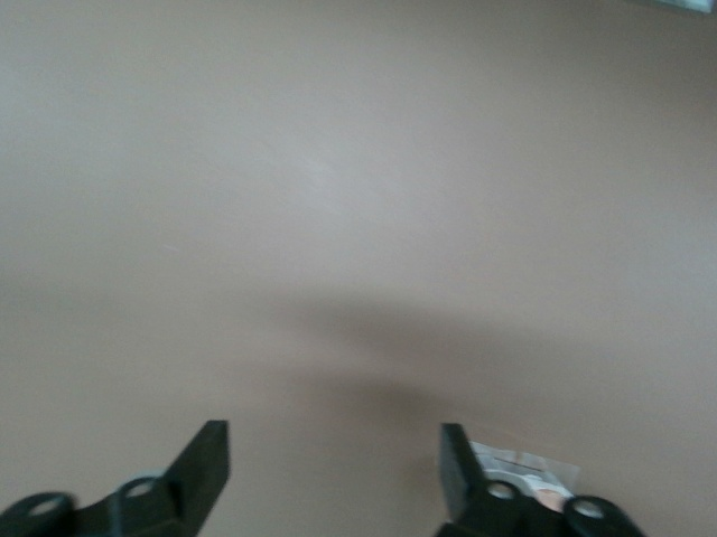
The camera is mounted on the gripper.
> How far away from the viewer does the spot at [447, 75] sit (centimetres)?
37.4 cm
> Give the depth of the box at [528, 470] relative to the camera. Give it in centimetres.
39.5 cm
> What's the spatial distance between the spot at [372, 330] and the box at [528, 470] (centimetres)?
19.3 cm
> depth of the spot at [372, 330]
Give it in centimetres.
39.4 cm
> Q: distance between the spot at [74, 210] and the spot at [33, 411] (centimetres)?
19.5 cm
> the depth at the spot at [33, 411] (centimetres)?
40.7 cm
